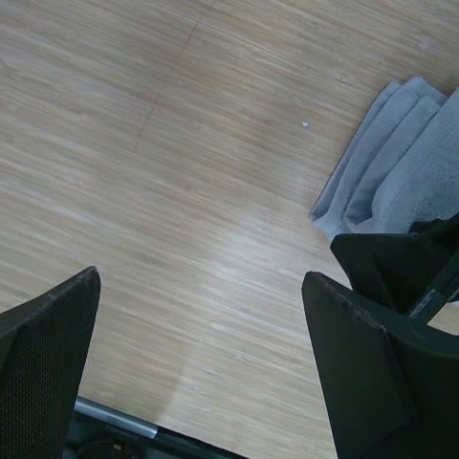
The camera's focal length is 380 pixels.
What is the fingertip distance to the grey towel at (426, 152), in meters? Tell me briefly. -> About 0.213 m.
